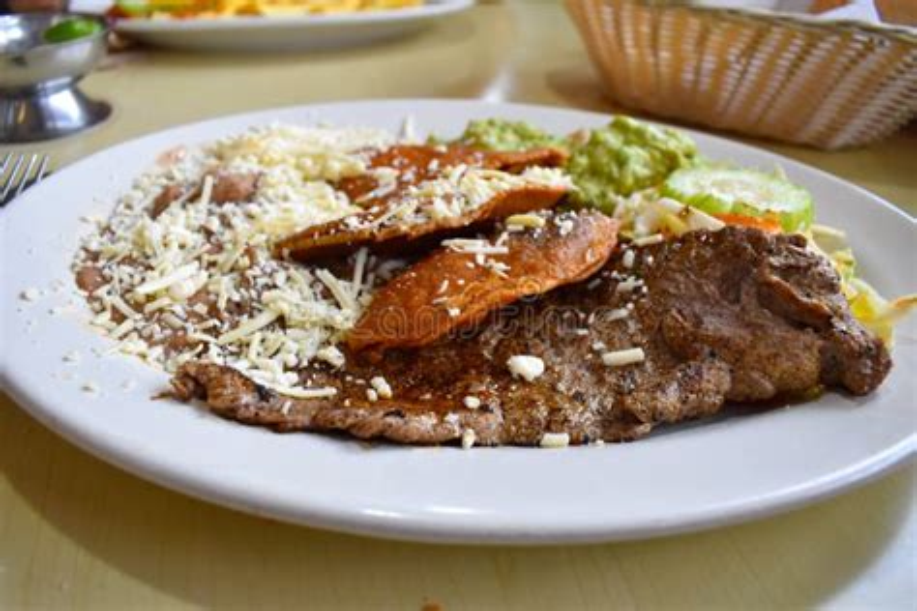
The longest measurement of the cooked meat with grill marks located at 579,339 is around 179 millimetres.
The longest measurement of the cucumber slice located at 741,194 is around 49 millimetres.
Measured from the camera, the cucumber slice located at 741,194 is 436 millimetres away.
The distance from the guacamole located at 625,161 to the cucumber slice located at 741,194 is 45 millimetres.
